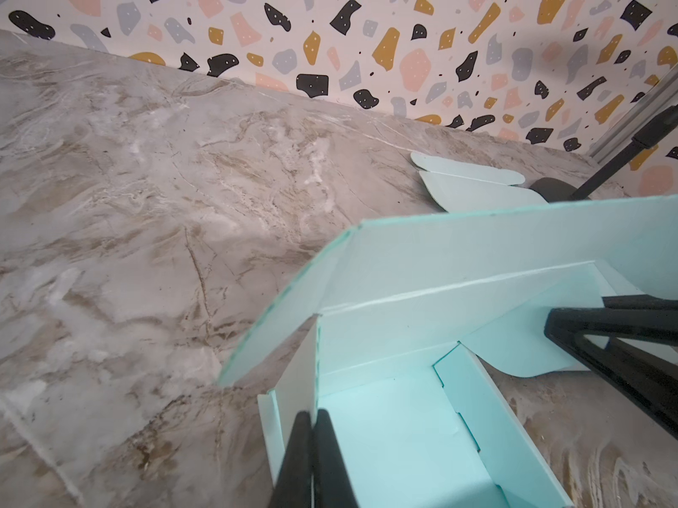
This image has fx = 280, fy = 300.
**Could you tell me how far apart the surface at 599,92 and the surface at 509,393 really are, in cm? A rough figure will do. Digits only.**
65

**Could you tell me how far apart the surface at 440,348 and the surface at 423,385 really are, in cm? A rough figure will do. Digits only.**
4

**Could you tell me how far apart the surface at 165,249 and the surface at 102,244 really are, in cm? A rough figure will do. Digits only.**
5

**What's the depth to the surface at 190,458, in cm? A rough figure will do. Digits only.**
16

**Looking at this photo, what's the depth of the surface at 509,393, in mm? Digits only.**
260

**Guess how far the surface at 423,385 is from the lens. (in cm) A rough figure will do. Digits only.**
23

